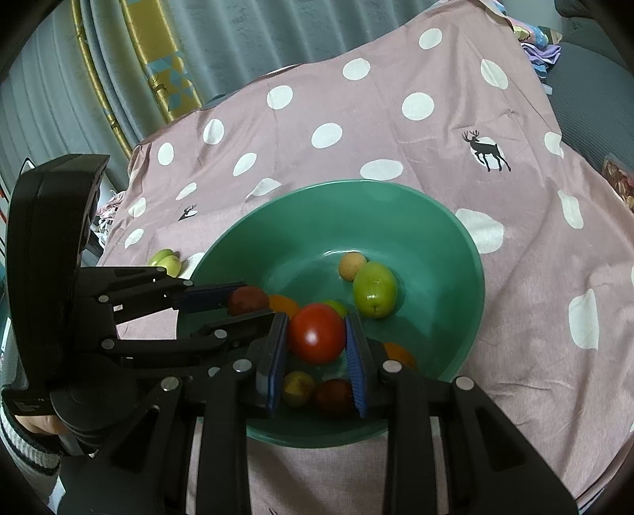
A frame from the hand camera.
which one is more distant the green apple at <375, 290> or the green bowl
The green bowl
Tell me how wide the green apple at <375, 290> is.
3.5 centimeters
What's the z-distance of the orange at <395, 351> from the camera?
13.8 centimeters
Determine the distance from the tan round fruit at <353, 262> to the green bowl at <287, 247>.
7.0 centimeters
